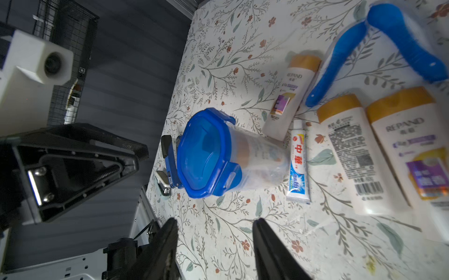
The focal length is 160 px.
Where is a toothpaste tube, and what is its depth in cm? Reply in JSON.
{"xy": [298, 164], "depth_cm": 21.6}
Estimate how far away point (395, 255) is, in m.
0.150
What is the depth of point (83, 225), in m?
0.603
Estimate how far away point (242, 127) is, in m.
0.322
